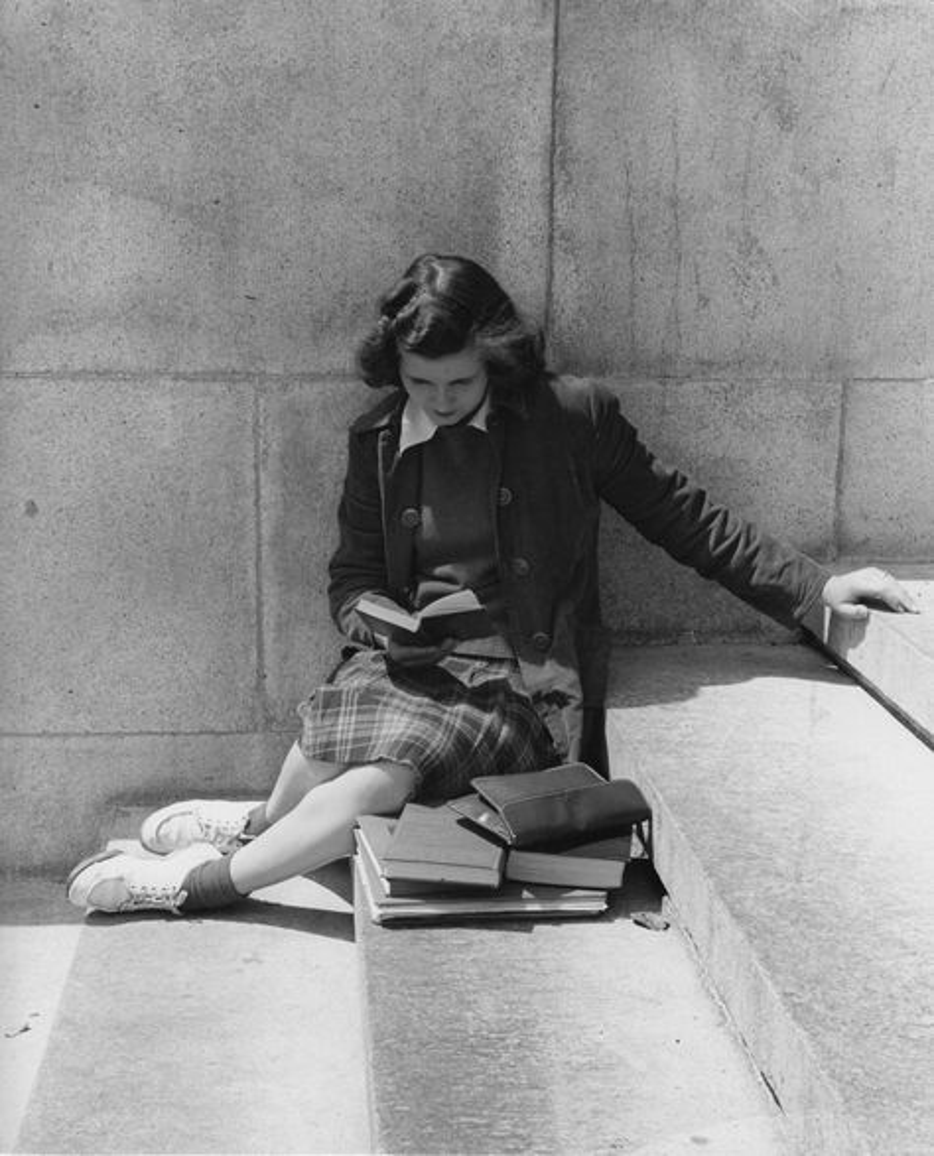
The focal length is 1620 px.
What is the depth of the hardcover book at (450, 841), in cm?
340.0
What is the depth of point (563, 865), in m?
3.488
